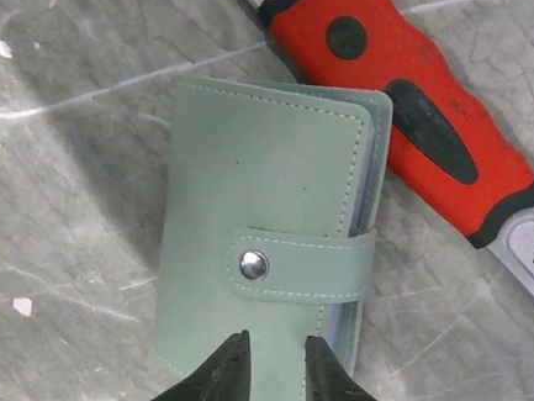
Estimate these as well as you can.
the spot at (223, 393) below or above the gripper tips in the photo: Below.
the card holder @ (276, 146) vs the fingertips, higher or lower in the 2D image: Higher.
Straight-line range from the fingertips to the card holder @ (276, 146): 2.4 in.
